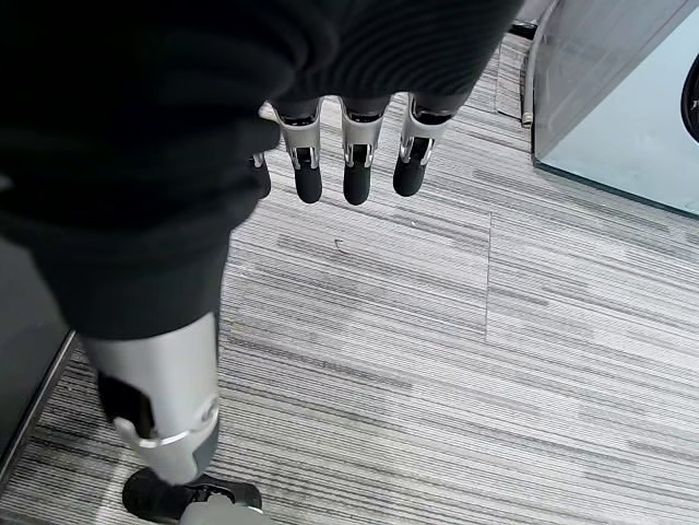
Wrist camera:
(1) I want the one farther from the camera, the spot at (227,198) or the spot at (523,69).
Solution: spot at (523,69)
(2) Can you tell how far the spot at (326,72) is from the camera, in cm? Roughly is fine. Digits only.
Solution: 8
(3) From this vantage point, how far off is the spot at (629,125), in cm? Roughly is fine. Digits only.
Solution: 69
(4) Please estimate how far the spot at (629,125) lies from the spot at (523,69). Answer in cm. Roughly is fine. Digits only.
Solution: 40
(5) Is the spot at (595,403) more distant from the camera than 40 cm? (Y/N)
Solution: Y.
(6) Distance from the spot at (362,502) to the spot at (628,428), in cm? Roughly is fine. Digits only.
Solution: 52
